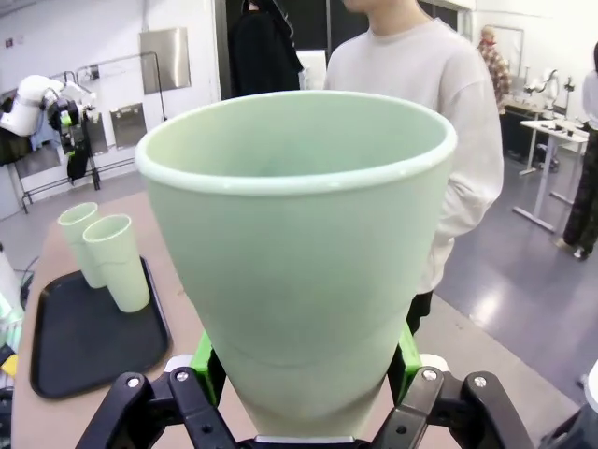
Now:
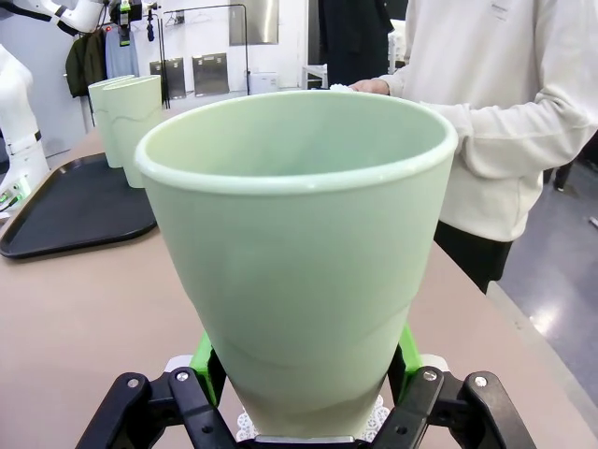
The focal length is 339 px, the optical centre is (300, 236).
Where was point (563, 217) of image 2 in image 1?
[487, 212]
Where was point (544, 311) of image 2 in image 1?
[482, 307]
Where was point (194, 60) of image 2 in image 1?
[112, 114]
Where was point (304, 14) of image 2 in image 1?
[213, 53]
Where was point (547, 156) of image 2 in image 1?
[453, 230]
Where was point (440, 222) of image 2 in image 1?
hidden
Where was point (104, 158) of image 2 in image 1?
[80, 276]
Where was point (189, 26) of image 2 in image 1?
[103, 80]
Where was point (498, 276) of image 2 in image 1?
[427, 313]
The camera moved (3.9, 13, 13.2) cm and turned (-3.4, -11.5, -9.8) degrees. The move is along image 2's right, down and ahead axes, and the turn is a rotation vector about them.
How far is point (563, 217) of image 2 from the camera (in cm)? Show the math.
In image 1: (487, 212)
Lens distortion: too large to triangulate
Depth ≈ 226.1 cm
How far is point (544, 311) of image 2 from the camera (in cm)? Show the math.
In image 1: (482, 307)
Lens distortion: too large to triangulate
Depth ≈ 143.5 cm
